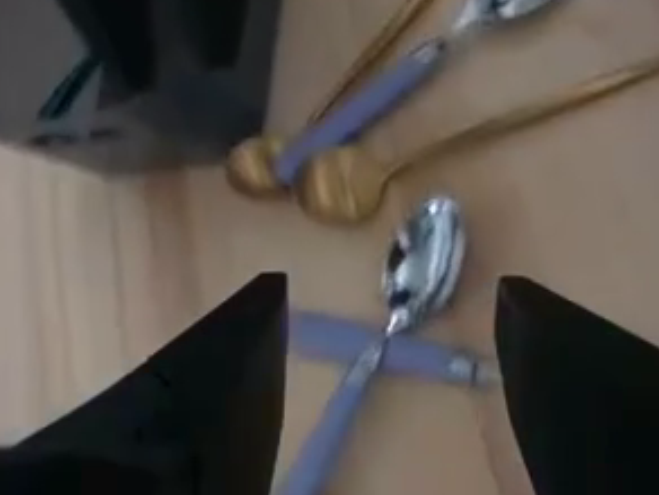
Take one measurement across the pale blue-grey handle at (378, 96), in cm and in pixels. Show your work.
Actual size ≈ 9.4 cm
Edge pixels: (275, 173), (446, 47)
Size in pixels = sqrt((446 - 275)^2 + (173 - 47)^2) = 212 px
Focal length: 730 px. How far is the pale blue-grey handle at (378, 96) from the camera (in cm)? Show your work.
Depth = focal length * actual size / size in pixels = 730 * 9.4 / 212 = 32.4 cm
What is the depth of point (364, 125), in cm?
32.4
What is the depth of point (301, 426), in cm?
29.5
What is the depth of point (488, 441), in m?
0.259
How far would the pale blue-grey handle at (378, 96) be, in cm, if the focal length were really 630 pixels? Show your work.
Depth = focal length * actual size / size in pixels = 630 * 9.4 / 212 = 27.9 cm
